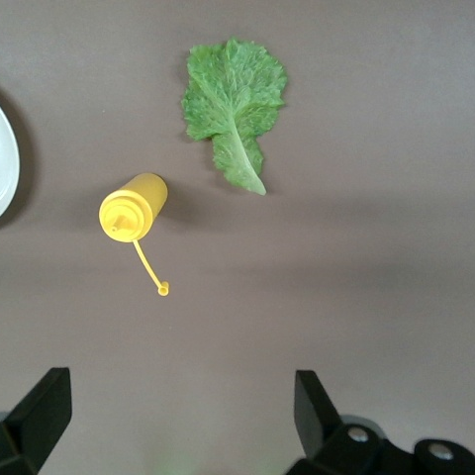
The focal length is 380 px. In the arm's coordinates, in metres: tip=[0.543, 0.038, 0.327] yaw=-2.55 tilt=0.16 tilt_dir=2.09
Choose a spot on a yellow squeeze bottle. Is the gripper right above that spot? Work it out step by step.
Yellow squeeze bottle: pixel (128, 212)
Going straight down, the gripper lands at: (202, 215)
Gap right in the image ≈ -0.060 m
Gap up in the image ≈ 0.037 m
Image right, in the arm's axes = (cos(yaw), sin(yaw)) = (cos(-2.55), sin(-2.55)) = (-0.830, -0.558)
Image up, in the arm's axes = (-sin(yaw), cos(yaw)) = (0.558, -0.830)
Move = gap right × image right + gap up × image up = -0.060 × (-0.830, -0.558) + 0.037 × (0.558, -0.830) = (0.070, 0.003) m
Target = tip + move = (0.543, 0.038) + (0.070, 0.003) = (0.613, 0.041) m
Distance to move = √(0.070² + 0.003²) = 0.070 m
Lined up (within 0.02 m)? 0.070 ≥ 0.02, so no
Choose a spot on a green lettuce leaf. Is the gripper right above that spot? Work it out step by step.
Green lettuce leaf: pixel (232, 101)
Going straight down, the gripper lands at: (202, 215)
Gap right in the image ≈ 0.036 m
Gap up in the image ≈ 0.134 m
Image right, in the arm's axes = (cos(yaw), sin(yaw)) = (cos(-2.55), sin(-2.55)) = (-0.830, -0.558)
Image up, in the arm's axes = (-sin(yaw), cos(yaw)) = (0.558, -0.830)
Move = gap right × image right + gap up × image up = 0.036 × (-0.830, -0.558) + 0.134 × (0.558, -0.830) = (0.045, -0.131) m
Target = tip + move = (0.543, 0.038) + (0.045, -0.131) = (0.588, -0.093) m
Distance to move = √(0.045² + (-0.131)²) = 0.139 m
Lined up (within 0.02 m)? 0.139 ≥ 0.02, so no
